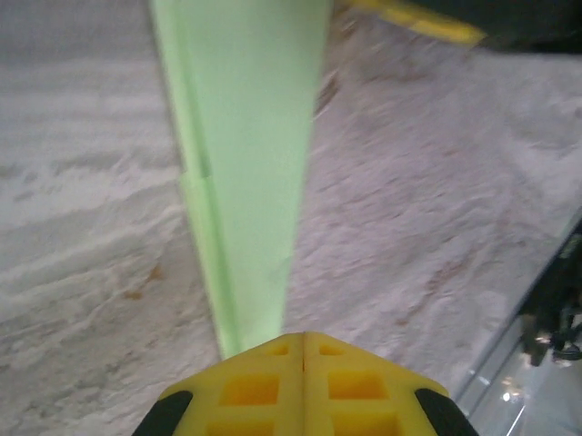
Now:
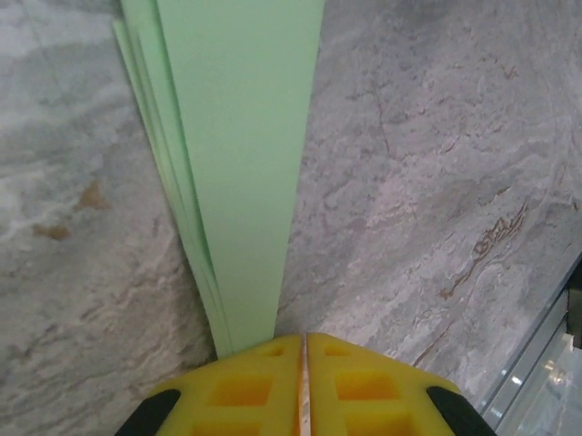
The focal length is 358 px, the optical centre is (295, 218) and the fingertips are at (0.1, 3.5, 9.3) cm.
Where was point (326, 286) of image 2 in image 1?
[303, 321]
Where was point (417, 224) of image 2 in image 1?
[374, 272]
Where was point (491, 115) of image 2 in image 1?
[435, 185]
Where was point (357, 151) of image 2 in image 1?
[326, 225]
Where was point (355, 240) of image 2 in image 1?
[324, 287]
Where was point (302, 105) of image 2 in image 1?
[286, 200]
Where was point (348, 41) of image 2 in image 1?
[318, 153]
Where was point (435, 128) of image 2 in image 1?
[386, 201]
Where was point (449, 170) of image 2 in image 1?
[400, 229]
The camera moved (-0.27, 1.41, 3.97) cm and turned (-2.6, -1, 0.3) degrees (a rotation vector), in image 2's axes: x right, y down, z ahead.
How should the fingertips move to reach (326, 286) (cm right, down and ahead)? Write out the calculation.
In image 1: (303, 321)
Lens distortion: small
With the camera's turn undone = (303, 321) rotated by (2.6, 1, -0.3) degrees = (310, 304)
Parallax in y = 304 − 286 = 18 px
Pixels from centre = 304 − 218 = 86 px
Depth = (focal length × move down − pixels from centre × move ahead) ÷ parallax = (358 × 1.41 − 86 × 3.97) ÷ 18 = (504.78 − 341.42) ÷ 18 = 163.36 ÷ 18 = 9.1 cm
Right of the camera = (x − centre x) × depth ÷ focal length = (326 − 295) × 9.1 ÷ 358 = 0.8 cm
Down from the camera = (y − centre y) × depth ÷ focal length = (286 − 218) × 9.1 ÷ 358 = 1.7 cm
Offset = (right, down, depth) − fingertips = (0.8, 1.7, 9.1) − (0.1, 3.5, 9.3) = (0.7, -1.8, -0.2) cm
Between the fingers? maybe
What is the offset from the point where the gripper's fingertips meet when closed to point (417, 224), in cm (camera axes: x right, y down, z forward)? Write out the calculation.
In image 1: (374, 272)
Lens distortion: small
With the camera's turn undone = (374, 272) rotated by (2.6, 1, -0.3) degrees = (380, 255)
Parallax in x = 380 − 417 = -37 px
Pixels from centre = 380 − 295 = 85 px
Depth = (focal length × move right − pixels from centre × move ahead) ÷ parallax = (358 × (-0.27) − 85 × 3.97) ÷ (-37) = (-96.66 − 337.45) ÷ (-37) = -434.11 ÷ (-37) = 11.7 cm
Right of the camera = (x − centre x) × depth ÷ focal length = (417 − 295) × 11.7 ÷ 358 = 4.0 cm
Down from the camera = (y − centre y) × depth ÷ focal length = (224 − 218) × 11.7 ÷ 358 = 0.2 cm
Offset = (right, down, depth) − fingertips = (4.0, 0.2, 11.7) − (0.1, 3.5, 9.3) = (3.9, -3.3, 2.4) cm
Between the fingers? no
